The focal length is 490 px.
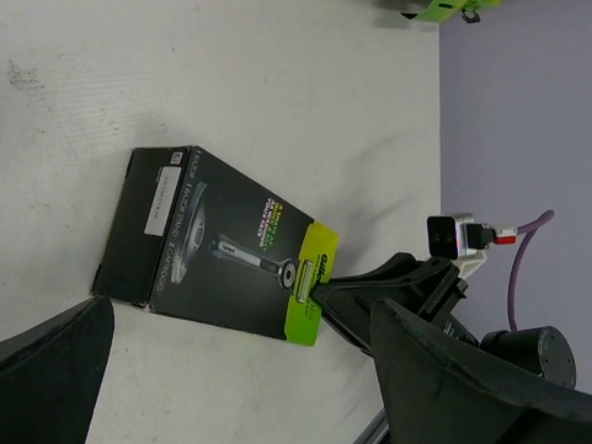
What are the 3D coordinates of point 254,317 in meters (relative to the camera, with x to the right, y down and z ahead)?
(-0.029, 0.066, 0.328)

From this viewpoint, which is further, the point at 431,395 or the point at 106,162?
the point at 106,162

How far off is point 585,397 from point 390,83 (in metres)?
0.560

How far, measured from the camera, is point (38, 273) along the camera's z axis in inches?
10.03

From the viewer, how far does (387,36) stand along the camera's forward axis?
1.916 feet

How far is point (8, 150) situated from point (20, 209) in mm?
31

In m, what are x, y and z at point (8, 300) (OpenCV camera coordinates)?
(-0.152, 0.041, 0.242)

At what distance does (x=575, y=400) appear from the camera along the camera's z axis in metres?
0.075

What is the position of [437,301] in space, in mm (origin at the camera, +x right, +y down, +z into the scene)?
(117, 67, 409)

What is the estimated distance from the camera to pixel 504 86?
73.9cm

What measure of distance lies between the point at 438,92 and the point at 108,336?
0.685 m

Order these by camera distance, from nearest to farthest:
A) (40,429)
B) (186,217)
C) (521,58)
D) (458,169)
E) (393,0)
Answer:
(40,429) < (186,217) < (393,0) < (521,58) < (458,169)

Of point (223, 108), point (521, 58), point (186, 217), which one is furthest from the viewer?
point (521, 58)

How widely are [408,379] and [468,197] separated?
2.446 ft

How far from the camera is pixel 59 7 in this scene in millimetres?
258

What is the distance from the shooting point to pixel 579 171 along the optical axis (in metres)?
0.716

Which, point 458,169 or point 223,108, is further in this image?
point 458,169

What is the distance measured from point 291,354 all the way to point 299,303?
112 millimetres

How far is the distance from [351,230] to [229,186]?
269 millimetres

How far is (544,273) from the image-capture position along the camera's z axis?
778 mm

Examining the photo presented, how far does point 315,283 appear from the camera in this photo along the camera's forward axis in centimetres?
39.3

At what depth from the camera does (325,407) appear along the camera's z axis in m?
0.530

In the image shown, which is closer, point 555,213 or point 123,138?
point 123,138
